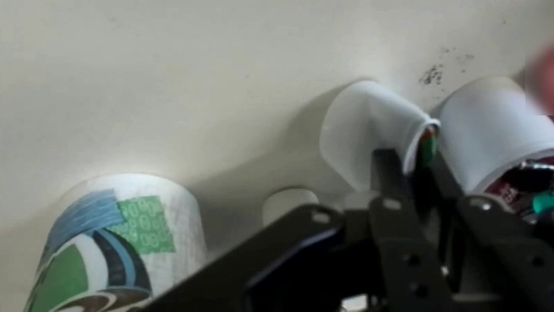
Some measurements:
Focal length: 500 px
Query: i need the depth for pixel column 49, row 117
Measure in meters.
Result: About 0.180 m.
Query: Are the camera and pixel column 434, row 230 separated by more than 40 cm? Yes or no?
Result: No.
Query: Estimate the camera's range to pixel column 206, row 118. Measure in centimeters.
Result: About 19.0 cm.
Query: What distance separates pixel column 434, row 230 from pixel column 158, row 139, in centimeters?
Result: About 10.7 cm.
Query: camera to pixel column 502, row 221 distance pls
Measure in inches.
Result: About 4.6 in.
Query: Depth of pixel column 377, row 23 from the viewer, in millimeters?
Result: About 168 mm.
